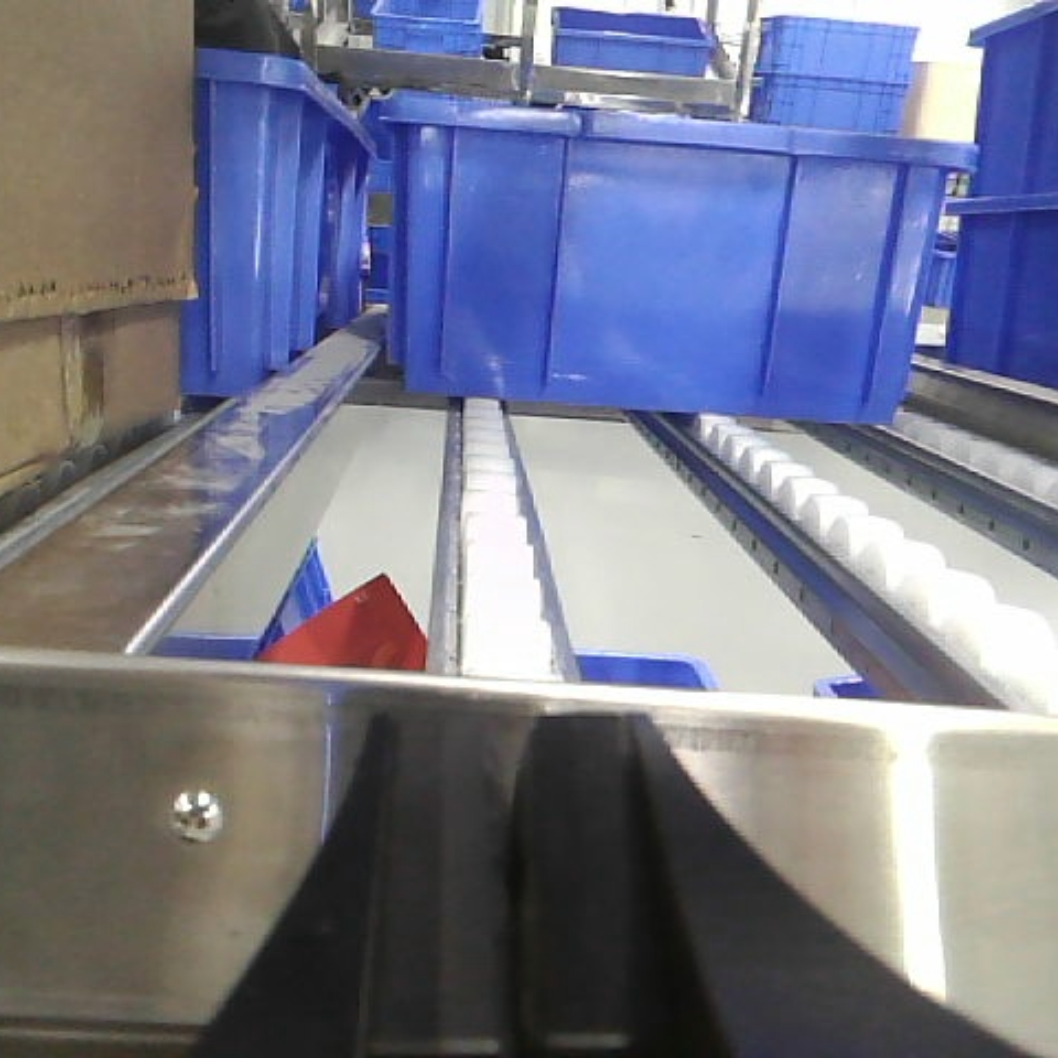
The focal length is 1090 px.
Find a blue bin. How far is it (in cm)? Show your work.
Position in the image: (662, 263)
Opposite edges: (397, 240), (920, 285)
Span in pixels = √((920 - 397)² + (285 - 240)²) = 525 px
True span ≈ 32.8 cm
Distance = focal length · true span / span in pixels = 1090 · 32.8 / 525 = 68.1 cm
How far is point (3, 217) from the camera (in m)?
0.334
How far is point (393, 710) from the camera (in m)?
0.178
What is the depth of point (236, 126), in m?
0.539
